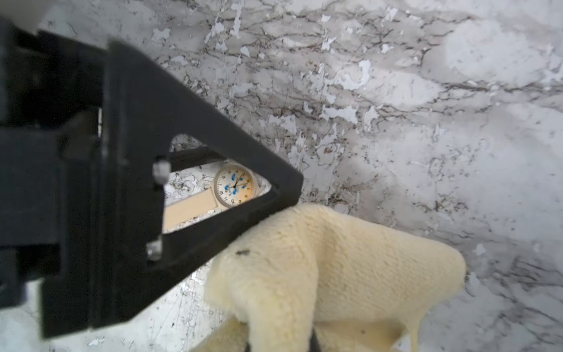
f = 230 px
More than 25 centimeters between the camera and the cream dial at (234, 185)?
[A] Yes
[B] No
B
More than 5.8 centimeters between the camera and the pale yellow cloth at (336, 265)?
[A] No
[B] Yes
B
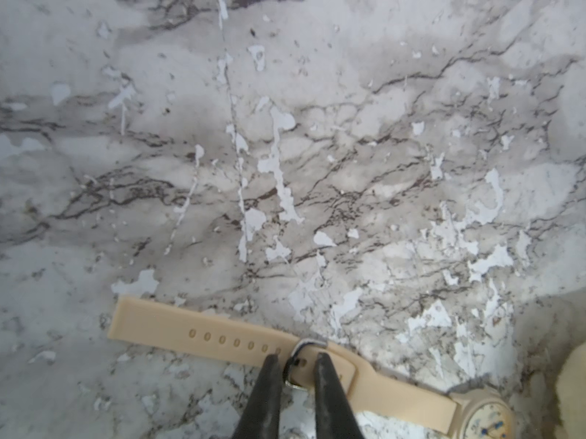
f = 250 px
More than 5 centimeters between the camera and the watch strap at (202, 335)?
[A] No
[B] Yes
B
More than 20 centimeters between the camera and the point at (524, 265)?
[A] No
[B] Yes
A
